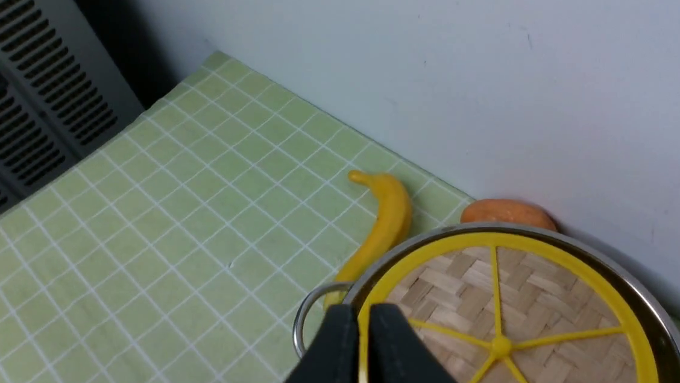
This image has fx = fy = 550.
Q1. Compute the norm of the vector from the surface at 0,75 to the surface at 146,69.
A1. Approximately 31.2 cm.

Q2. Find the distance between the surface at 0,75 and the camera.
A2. Its depth is about 78.2 cm.

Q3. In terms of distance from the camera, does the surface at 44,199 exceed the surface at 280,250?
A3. yes

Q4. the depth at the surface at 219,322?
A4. The surface at 219,322 sits about 52.1 cm away.

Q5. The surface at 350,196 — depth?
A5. Maybe 58.7 cm.

